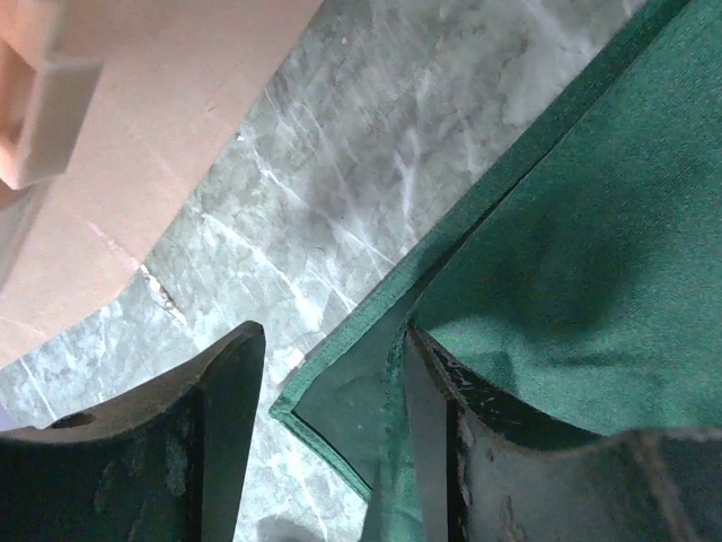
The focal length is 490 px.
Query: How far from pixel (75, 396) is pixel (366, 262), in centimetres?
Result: 26.5 cm
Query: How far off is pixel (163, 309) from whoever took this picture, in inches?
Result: 9.3 in
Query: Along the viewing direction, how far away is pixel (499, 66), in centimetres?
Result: 12.7 cm
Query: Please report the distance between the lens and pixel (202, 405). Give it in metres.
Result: 0.087 m
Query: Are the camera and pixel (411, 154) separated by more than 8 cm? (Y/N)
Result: Y
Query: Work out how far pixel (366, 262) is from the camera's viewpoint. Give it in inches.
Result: 6.7 in
